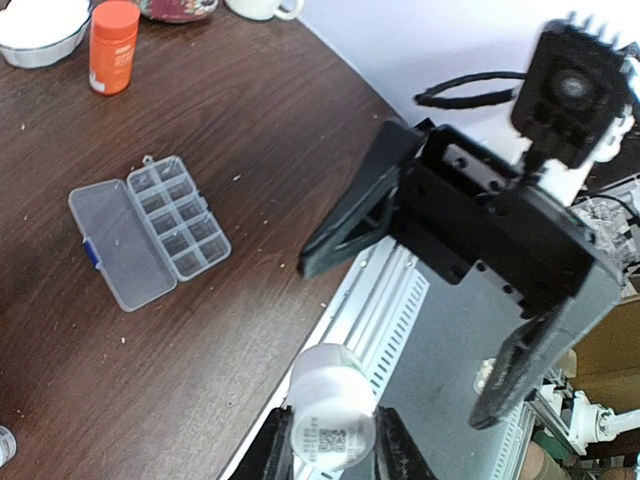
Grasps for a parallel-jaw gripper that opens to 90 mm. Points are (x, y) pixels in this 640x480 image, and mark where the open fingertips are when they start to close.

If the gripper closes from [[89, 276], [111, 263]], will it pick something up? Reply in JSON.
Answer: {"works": true}

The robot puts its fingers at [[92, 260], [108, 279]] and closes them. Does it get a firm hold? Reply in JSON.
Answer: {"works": false, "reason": "too_narrow"}

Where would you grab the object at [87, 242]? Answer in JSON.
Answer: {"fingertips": [[82, 268], [108, 251]]}

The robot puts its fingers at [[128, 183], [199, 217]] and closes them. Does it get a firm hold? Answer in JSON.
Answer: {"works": false, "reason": "too_narrow"}

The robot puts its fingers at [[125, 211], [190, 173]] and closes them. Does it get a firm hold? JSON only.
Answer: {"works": true}

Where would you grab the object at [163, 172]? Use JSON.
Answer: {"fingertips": [[137, 236], [205, 195]]}

